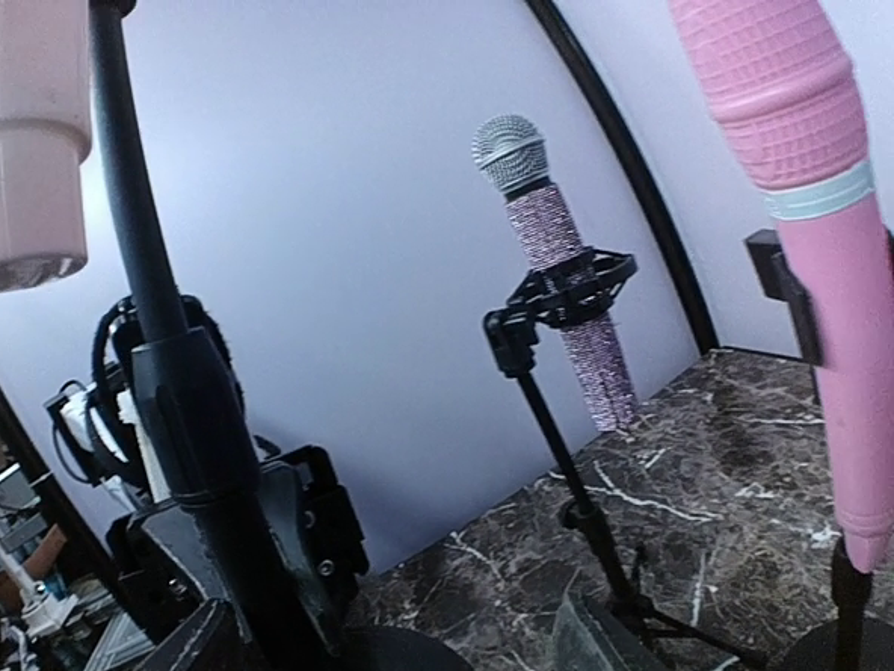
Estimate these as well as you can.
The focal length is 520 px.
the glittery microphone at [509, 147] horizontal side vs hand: right
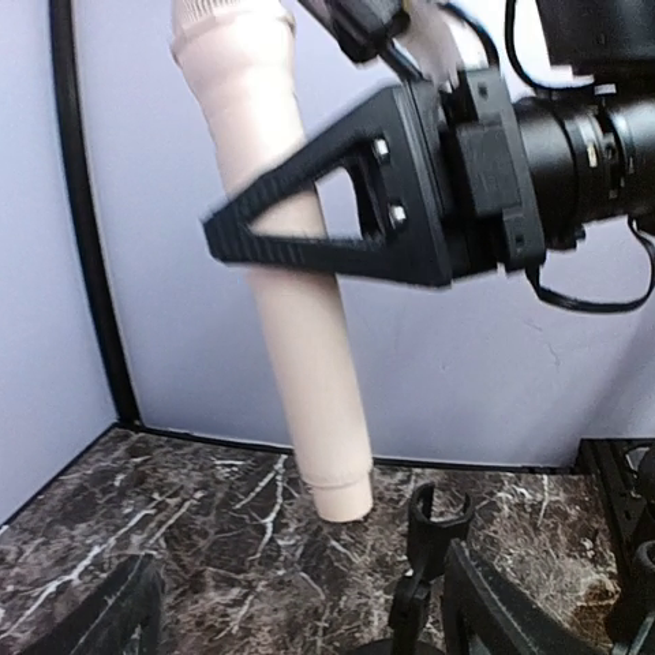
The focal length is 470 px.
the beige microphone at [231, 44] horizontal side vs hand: left
